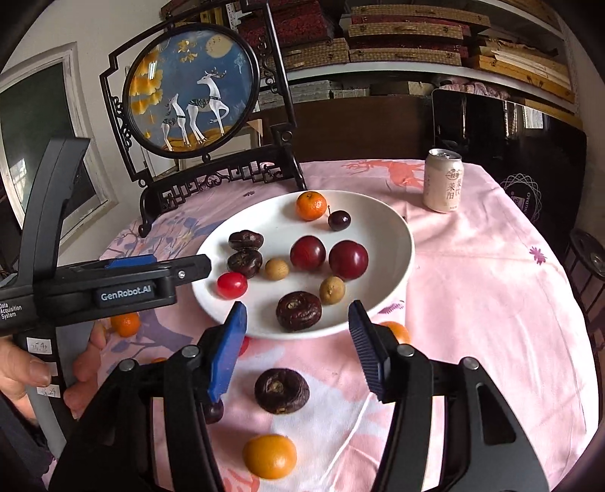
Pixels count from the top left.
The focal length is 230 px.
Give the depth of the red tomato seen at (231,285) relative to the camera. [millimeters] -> About 226mm.
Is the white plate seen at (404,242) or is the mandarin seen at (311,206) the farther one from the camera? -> The mandarin.
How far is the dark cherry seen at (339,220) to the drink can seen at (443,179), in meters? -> About 0.170m.
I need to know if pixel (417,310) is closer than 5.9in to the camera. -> No.
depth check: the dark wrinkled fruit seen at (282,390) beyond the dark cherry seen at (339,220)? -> No.
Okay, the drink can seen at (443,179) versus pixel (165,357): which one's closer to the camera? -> Pixel (165,357).
